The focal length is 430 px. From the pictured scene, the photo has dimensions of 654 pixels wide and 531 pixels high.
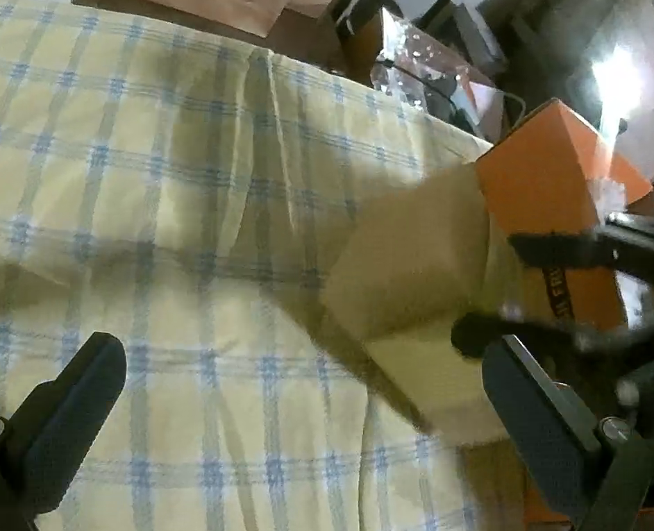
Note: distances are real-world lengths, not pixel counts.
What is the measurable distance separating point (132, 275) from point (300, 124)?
0.458 feet

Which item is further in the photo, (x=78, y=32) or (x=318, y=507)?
(x=78, y=32)

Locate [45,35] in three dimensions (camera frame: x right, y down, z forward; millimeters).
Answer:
(-161, -127, 179)

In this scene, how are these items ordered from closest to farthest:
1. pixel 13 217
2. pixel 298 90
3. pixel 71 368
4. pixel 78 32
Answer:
pixel 71 368, pixel 13 217, pixel 78 32, pixel 298 90

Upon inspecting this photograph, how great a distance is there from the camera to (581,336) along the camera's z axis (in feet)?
0.391

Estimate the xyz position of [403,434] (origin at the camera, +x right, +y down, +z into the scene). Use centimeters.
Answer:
(4.0, 8.8, 20.8)

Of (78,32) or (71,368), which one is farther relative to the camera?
(78,32)

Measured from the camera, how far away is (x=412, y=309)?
0.545 ft

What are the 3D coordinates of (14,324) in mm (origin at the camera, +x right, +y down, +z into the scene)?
(-121, 27, 134)

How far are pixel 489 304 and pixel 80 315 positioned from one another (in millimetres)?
159

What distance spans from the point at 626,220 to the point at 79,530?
0.290 metres

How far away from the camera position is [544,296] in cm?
25.8

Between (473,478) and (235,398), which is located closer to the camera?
(235,398)

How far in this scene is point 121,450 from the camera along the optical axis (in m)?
0.141

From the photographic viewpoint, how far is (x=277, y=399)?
182 millimetres

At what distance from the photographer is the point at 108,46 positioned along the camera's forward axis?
0.652 feet

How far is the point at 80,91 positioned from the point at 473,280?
206 mm

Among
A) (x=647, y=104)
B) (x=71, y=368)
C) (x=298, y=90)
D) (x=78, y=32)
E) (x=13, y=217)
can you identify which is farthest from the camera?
(x=647, y=104)

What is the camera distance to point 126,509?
0.132 metres

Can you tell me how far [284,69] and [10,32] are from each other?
18.0cm

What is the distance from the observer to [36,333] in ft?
0.454

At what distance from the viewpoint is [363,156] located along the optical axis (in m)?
0.270

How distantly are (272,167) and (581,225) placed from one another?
0.640 feet
